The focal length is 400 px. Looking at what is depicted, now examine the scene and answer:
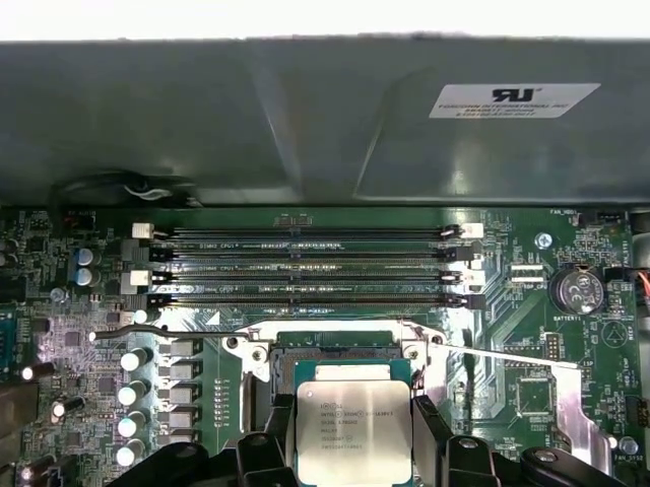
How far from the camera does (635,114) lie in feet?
0.296

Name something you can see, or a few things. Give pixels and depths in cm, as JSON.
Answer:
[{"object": "cpu cover", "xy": [578, 427], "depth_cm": 13.3}, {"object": "grey case wall", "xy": [325, 122], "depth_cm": 9.7}]

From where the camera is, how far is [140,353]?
0.180 meters

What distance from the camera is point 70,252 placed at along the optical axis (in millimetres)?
189

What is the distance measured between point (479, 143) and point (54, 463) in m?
0.215

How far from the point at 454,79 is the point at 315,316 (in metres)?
0.130

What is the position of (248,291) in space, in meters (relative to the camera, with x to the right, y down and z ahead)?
(-0.036, 0.020, 0.186)

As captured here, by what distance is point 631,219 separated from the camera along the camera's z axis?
191mm

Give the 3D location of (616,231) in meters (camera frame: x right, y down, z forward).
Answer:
(0.140, -0.008, 0.191)

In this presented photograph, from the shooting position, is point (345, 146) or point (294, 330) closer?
point (345, 146)

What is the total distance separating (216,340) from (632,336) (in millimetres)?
195

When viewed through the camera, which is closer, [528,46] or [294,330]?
[528,46]

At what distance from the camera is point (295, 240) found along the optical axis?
0.188 meters

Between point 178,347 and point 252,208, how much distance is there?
7.1 centimetres

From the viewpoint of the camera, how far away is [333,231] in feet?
0.617

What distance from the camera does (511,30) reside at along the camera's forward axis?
61 mm

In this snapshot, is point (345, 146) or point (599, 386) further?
point (599, 386)

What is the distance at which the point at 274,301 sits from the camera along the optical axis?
18.6 centimetres
